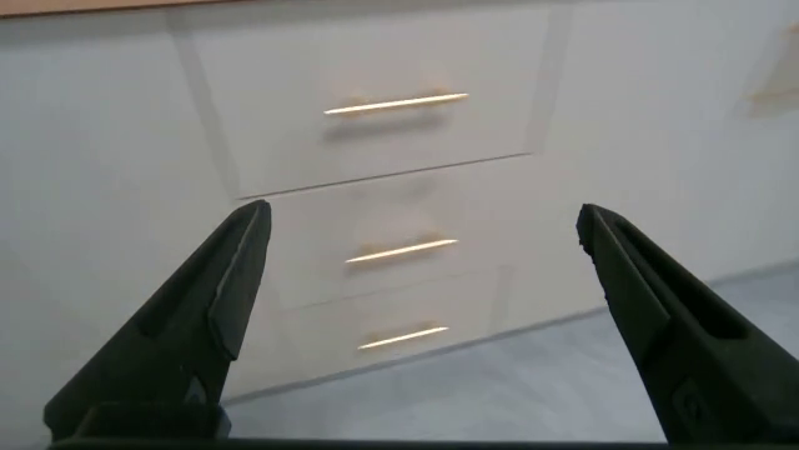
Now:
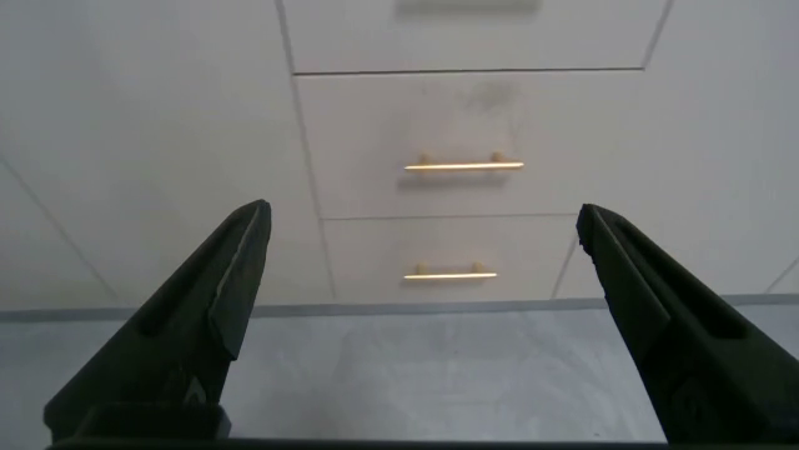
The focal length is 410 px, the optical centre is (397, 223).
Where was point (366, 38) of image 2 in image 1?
[301, 165]
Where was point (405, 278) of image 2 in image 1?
[359, 348]
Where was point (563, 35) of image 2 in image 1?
[466, 139]
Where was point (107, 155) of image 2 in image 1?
[50, 302]
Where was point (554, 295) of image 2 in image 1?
[496, 330]
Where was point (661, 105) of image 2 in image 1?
[550, 174]
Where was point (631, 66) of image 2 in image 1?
[522, 152]
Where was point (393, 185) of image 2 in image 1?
[340, 274]
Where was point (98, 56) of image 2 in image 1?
[38, 219]
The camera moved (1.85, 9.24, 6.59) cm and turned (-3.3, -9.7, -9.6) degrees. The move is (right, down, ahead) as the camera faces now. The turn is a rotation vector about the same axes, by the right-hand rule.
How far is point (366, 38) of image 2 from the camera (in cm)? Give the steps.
Match in image 1: (301, 165)
Lens distortion: small
Without the rotation = (301, 165) rotated by (3.3, 9.7, 9.6) degrees = (384, 133)
Shift in y = 133 - 38 = 95 px
Pixels from centre = 133 - 223 = -90 px
Depth = (focal length * move down - pixels from centre * move ahead) / shift = (410 * 9.24 - (-90) * 6.59) / 95 = (3788.4 - (-593.1)) / 95 = 4381.5 / 95 = 46.1 cm
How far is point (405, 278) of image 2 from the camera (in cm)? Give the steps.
Match in image 1: (359, 348)
Lens distortion: small
Without the rotation = (359, 348) rotated by (3.3, 9.7, 9.6) degrees = (410, 320)
Shift in y = 320 - 278 = 42 px
Pixels from centre = 320 - 223 = 97 px
Depth = (focal length * move down - pixels from centre * move ahead) / shift = (410 * 9.24 - 97 * 6.59) / 42 = (3788.4 - 639.23) / 42 = 3149.17 / 42 = 75.0 cm
